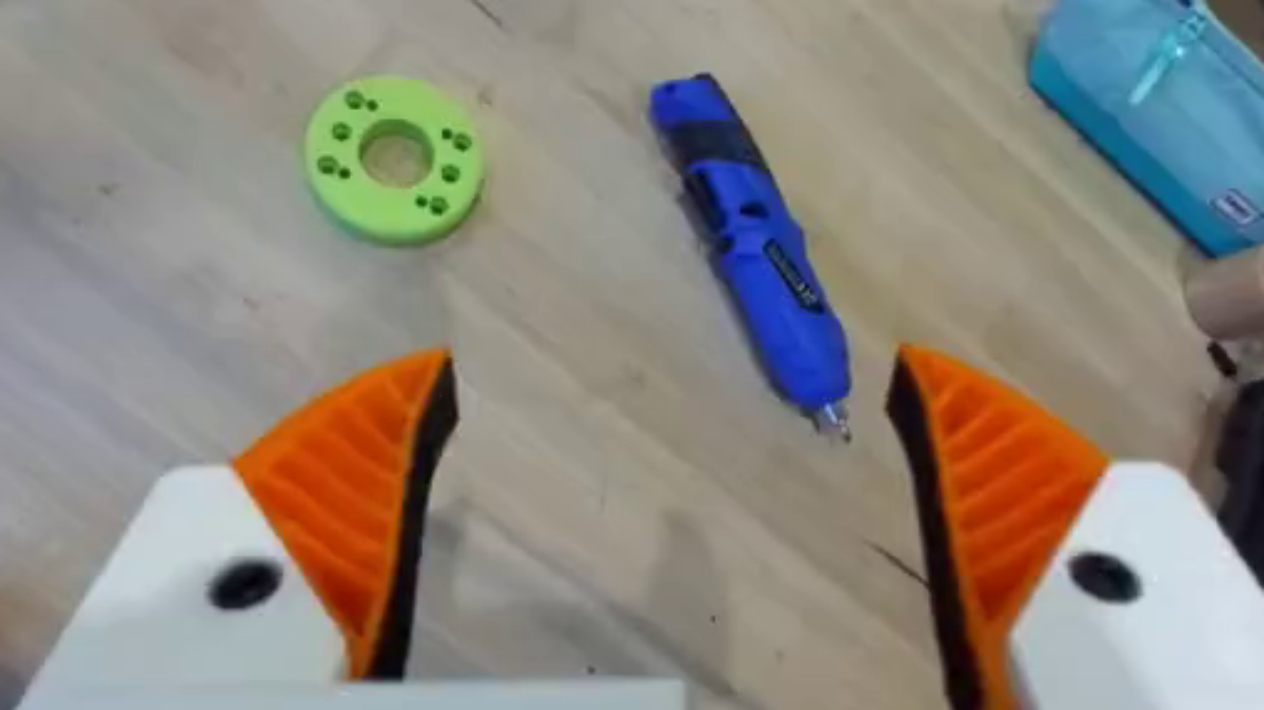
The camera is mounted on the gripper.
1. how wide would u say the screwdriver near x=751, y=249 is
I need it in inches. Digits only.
2.1
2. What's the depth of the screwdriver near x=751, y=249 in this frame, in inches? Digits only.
19.4
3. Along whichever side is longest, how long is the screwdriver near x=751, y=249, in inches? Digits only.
8.6
